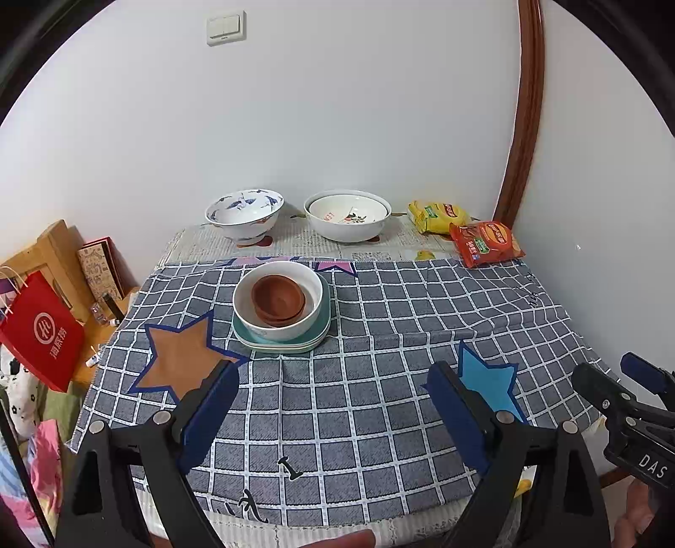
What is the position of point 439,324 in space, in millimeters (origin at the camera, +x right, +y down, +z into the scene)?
(173, 51, 399)

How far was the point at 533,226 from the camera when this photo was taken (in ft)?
1.980

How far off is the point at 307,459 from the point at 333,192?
23.02 inches

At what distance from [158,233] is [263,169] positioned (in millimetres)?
373

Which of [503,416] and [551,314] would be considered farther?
[551,314]

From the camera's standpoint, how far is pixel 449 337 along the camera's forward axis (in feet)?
1.202

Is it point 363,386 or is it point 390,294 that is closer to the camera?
point 363,386

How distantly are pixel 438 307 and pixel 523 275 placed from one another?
0.303m

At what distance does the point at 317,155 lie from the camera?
576 millimetres

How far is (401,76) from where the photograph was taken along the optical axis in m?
0.449

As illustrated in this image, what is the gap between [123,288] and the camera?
693 mm

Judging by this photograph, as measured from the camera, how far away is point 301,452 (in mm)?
253

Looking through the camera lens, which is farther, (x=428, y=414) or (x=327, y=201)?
(x=327, y=201)

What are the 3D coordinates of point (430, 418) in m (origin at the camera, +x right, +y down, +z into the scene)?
(0.122, 0.158, 0.285)

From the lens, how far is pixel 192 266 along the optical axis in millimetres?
493

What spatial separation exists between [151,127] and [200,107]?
0.146m

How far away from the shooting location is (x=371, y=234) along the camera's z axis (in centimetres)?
53.1
